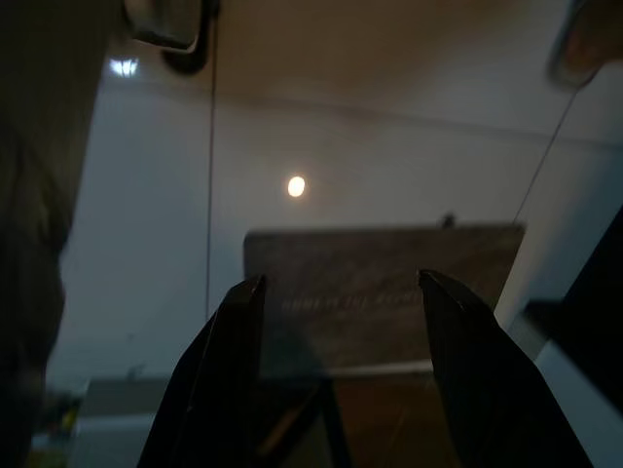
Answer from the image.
Given the spot at (101, 384) and the spot at (207, 99), return the one closer to the camera.
spot at (207, 99)

Depth reading at the spot at (345, 175)? Measure in m.
0.618

What is the distance between the camera and the spot at (573, 368)? Measure in m.
0.749

Which has the lower depth value, the spot at (573, 64) or the spot at (545, 220)?
spot at (573, 64)

If I drew a straight line from the spot at (545, 220) to the spot at (573, 368), how long would it be? Measure in m.
0.286

If you stretched a string from the spot at (207, 99) straight to the spot at (345, 175), how long would it be? Measure in m.
0.230

I'd like the distance from the camera to the spot at (383, 216). Measure in m.
0.671

Give an estimate of the distance between the spot at (383, 216) and the spot at (573, 64). Measure in m.
0.362

